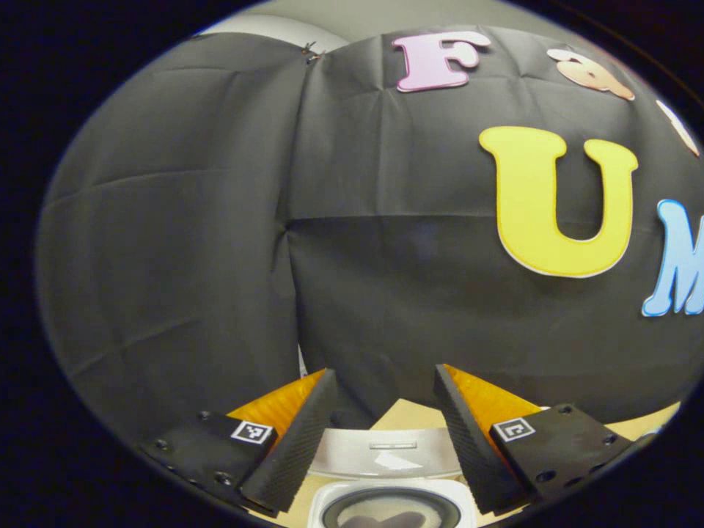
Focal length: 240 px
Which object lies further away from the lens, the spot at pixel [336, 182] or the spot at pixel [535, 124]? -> the spot at pixel [336, 182]
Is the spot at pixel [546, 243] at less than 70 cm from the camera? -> yes
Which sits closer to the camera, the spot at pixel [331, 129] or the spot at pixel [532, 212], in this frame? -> the spot at pixel [532, 212]
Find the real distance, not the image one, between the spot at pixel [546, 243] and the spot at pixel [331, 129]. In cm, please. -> 62.8 cm
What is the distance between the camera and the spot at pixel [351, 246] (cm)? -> 56.8 cm
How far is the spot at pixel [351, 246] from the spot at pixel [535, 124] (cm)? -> 54.6 cm
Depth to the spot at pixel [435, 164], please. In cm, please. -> 43.3 cm
